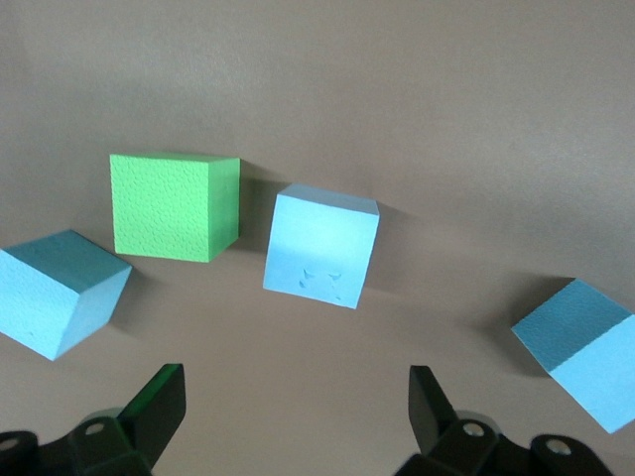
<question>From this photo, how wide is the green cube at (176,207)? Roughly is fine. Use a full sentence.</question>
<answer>The real-world width of the green cube at (176,207) is close to 8 cm.</answer>
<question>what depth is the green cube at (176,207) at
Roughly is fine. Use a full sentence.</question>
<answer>The estimated depth of the green cube at (176,207) from the camera is 23 cm.</answer>
